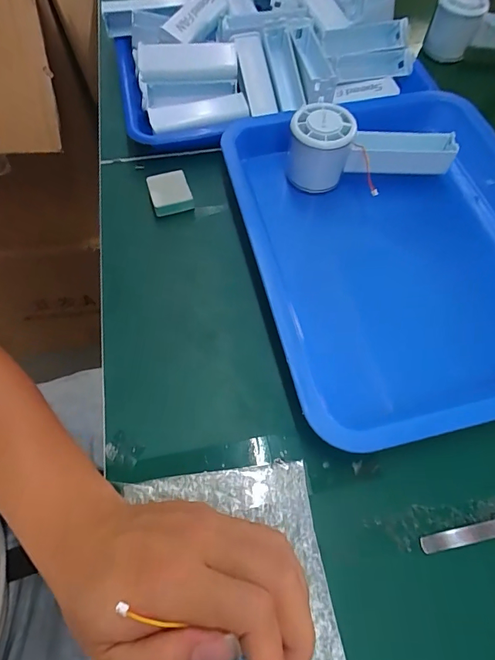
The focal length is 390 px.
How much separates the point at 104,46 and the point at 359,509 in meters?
0.560

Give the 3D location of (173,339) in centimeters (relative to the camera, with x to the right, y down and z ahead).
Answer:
(-6.0, 0.8, 31.8)

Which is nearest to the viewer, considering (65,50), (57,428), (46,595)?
(57,428)

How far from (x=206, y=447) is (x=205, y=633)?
123 mm

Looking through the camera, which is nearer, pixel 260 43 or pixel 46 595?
pixel 46 595

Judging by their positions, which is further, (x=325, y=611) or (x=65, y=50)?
(x=65, y=50)

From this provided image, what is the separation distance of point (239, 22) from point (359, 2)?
14.2 centimetres

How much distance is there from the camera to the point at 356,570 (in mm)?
248

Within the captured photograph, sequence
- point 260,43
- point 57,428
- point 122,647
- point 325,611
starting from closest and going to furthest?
point 122,647
point 325,611
point 57,428
point 260,43

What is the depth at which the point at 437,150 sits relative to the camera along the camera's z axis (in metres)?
0.362

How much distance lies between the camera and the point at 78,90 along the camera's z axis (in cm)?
50.8

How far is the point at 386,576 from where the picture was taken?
0.246 m

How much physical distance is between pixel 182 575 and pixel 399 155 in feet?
1.220

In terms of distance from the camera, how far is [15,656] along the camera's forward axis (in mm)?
319

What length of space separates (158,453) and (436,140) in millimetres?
364

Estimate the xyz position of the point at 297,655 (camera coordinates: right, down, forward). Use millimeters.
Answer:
(22, 146, 176)

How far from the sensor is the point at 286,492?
10.39 inches

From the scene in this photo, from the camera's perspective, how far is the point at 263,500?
26.2cm

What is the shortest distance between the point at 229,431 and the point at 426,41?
55.3 cm

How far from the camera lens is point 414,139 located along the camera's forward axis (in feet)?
1.196

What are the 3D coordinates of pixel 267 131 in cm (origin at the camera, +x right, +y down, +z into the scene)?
(2.0, -19.8, 39.0)

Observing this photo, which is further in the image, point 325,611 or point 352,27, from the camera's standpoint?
point 352,27

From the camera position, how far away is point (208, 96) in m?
0.407
